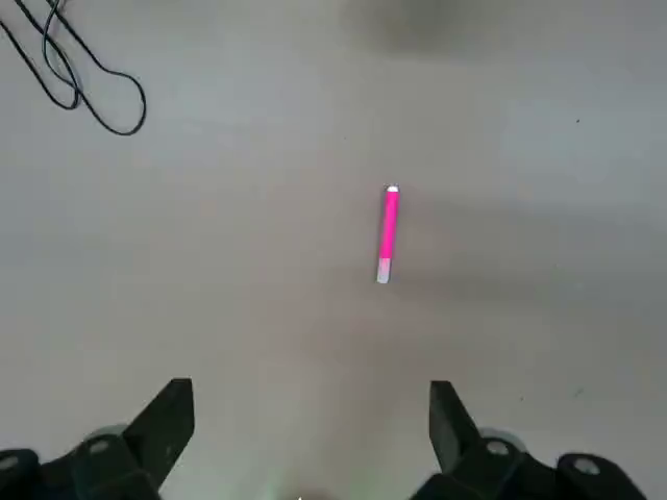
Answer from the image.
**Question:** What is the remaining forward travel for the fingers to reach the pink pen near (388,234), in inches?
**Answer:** 15.6

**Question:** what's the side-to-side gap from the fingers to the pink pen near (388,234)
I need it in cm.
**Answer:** right: 7.2

